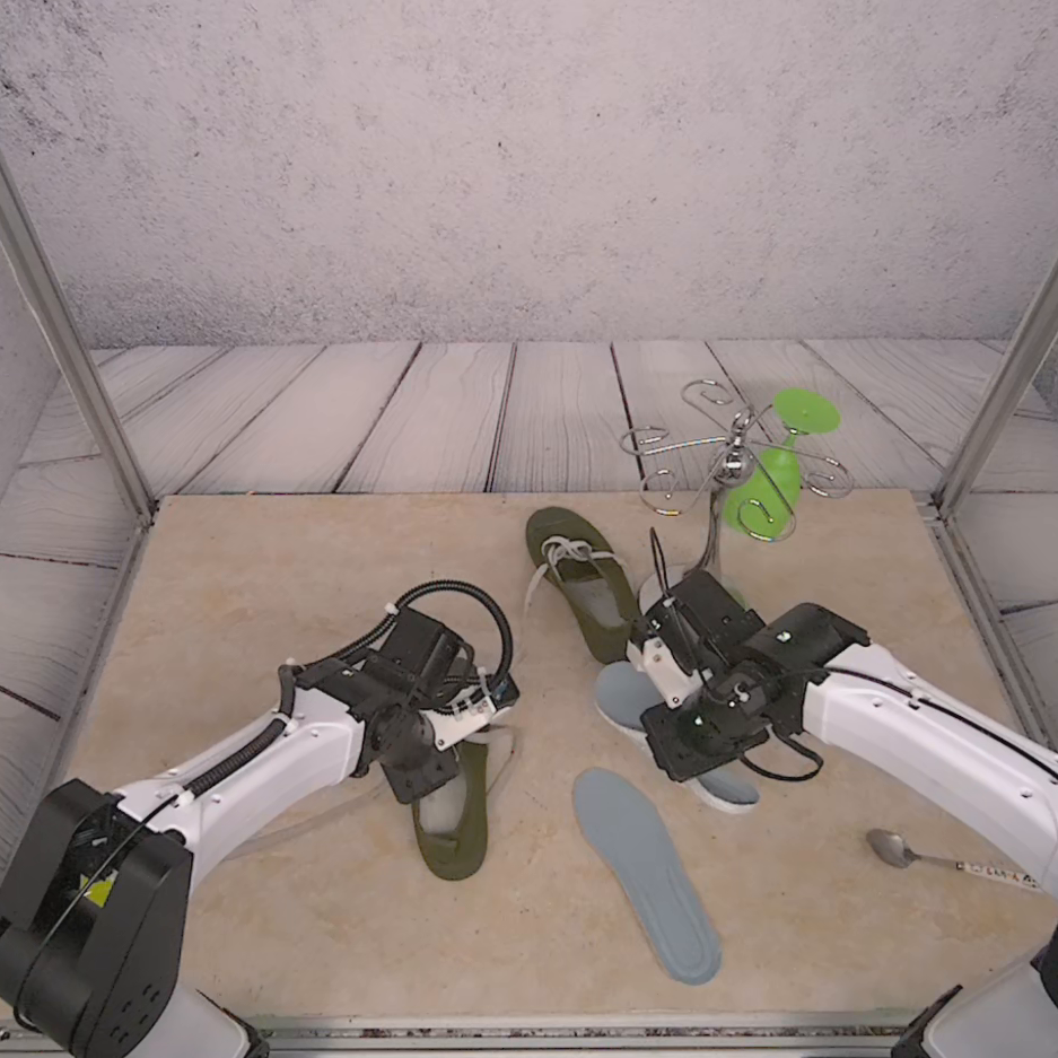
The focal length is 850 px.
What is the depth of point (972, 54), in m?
0.833
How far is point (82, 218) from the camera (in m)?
0.953
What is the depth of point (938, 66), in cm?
84.1
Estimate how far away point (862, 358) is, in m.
1.107
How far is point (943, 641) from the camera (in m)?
1.078
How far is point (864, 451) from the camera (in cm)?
122.2
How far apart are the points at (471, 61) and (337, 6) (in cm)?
13.4
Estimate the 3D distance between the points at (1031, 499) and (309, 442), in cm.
95.9
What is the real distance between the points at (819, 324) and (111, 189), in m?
0.840
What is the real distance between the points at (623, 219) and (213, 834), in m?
0.782
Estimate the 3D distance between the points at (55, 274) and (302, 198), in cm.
31.2
